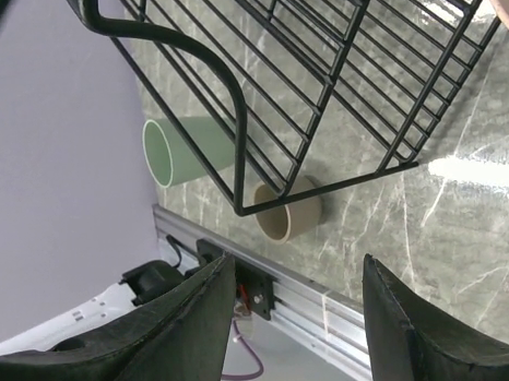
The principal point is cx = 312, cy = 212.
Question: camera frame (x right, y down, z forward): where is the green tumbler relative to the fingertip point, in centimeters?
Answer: (-14.2, -7.0, 31.0)

